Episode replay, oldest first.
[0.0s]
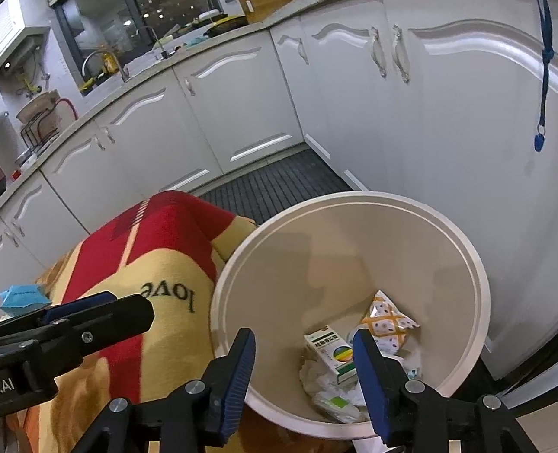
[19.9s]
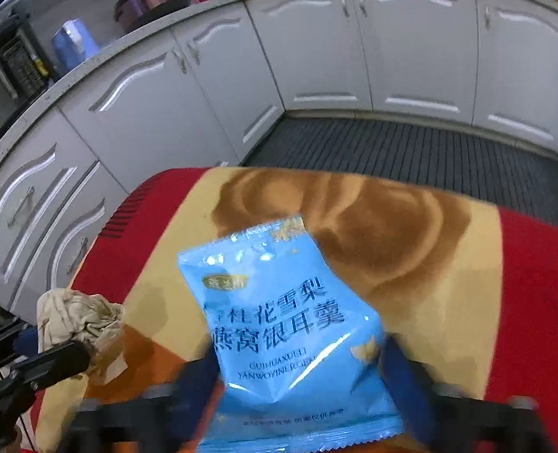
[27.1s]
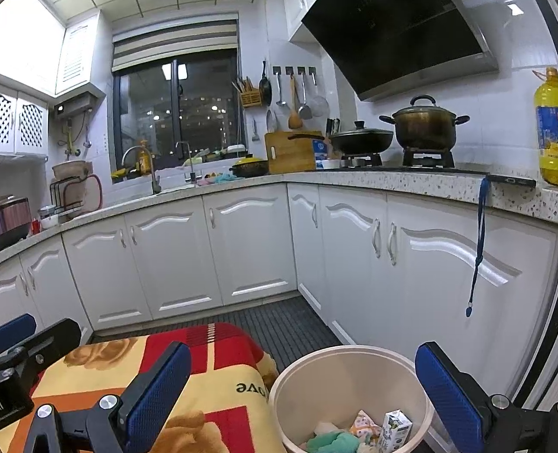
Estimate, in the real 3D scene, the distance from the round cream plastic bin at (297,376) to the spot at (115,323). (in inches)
56.6 inches
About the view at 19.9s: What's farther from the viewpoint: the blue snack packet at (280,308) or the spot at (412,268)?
the spot at (412,268)
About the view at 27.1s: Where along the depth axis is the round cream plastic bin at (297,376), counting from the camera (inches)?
17.0 inches
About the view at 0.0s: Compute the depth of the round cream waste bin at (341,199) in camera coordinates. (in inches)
12.6 inches
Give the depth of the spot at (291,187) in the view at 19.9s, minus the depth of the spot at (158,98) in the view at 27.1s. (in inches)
-64.8 inches
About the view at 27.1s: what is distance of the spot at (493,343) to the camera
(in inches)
12.9 inches
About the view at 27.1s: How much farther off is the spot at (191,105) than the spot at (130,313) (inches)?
21.4 inches
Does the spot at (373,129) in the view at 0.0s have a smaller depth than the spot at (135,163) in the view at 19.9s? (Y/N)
Y
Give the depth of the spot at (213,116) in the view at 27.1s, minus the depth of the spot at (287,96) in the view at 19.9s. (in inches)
28.3 inches
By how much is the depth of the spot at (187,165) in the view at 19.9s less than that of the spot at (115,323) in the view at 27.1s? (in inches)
19.0 inches
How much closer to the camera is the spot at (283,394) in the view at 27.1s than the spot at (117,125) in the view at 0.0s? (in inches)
27.1 inches
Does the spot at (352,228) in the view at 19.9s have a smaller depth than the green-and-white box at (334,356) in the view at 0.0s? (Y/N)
Y
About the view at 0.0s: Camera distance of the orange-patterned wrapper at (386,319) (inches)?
14.5 inches
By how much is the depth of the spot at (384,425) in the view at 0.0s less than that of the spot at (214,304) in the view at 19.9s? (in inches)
2.2 inches
